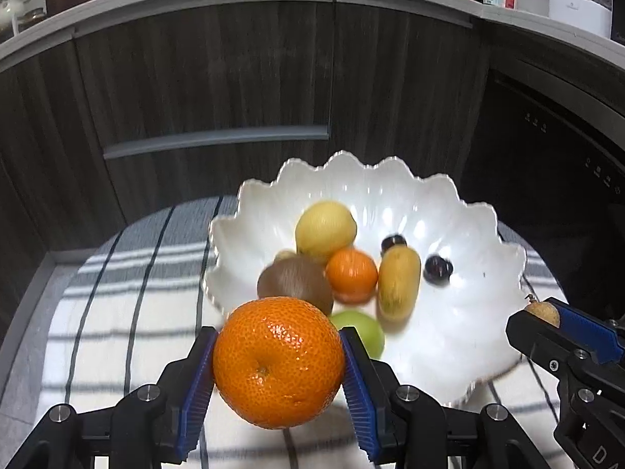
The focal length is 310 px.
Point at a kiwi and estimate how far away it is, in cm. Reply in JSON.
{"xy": [296, 277], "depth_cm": 23.0}
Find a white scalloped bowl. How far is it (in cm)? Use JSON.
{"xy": [451, 344], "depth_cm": 23.1}
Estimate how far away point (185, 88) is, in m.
0.617
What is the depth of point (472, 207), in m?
0.280
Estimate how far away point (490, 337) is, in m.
0.205
